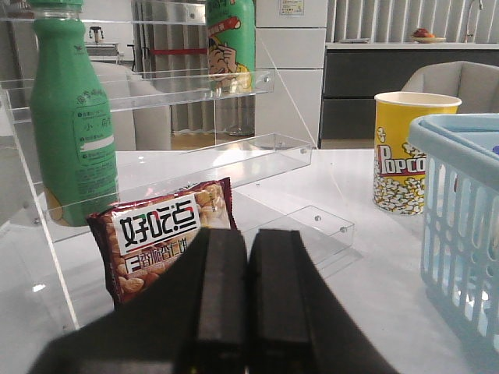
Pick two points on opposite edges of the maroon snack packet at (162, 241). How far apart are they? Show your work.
Real span ≈ 13.2 cm
Edges: (103, 259), (234, 221)
Apparent span = √((234 − 103)² + (259 − 221)²) = 136 px
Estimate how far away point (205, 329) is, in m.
0.071
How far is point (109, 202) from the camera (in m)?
0.353
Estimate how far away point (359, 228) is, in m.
0.564
